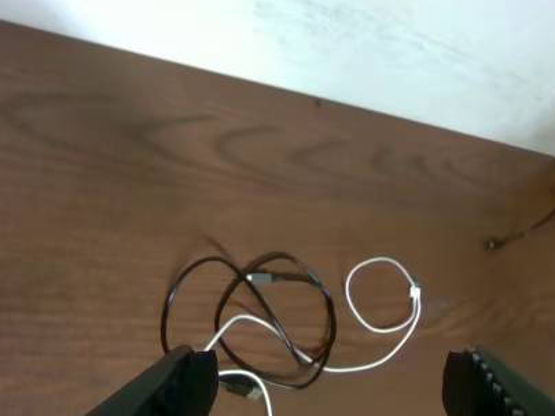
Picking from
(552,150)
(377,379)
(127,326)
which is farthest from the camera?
(552,150)

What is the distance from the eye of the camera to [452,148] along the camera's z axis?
0.76 metres

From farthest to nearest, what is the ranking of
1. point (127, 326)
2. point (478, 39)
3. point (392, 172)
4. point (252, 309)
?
point (392, 172) → point (478, 39) → point (252, 309) → point (127, 326)

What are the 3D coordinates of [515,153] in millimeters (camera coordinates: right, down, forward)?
(488, -113, 861)

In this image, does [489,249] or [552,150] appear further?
[552,150]

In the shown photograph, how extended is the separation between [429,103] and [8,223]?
1.893ft

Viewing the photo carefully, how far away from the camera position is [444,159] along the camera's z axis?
735 millimetres

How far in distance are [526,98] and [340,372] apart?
21.81 inches

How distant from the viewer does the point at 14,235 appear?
1.336 ft

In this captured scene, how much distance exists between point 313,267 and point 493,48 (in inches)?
15.28

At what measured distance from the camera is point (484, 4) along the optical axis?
1.666 ft

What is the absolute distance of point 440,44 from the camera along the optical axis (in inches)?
22.31

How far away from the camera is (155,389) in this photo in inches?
2.95

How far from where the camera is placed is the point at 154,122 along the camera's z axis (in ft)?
1.67

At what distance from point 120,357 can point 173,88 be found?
0.30m

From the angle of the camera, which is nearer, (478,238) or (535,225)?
(478,238)

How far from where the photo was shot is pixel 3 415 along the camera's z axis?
356mm

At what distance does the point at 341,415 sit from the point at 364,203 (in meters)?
0.27

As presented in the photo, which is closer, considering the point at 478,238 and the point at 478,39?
the point at 478,39

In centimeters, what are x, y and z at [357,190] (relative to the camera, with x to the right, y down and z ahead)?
(11.3, -2.5, 61.3)

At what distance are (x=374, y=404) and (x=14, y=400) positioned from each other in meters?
0.35

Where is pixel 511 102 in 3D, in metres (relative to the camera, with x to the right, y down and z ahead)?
(0.396, -0.180, 0.712)

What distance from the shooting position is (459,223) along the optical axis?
691 mm
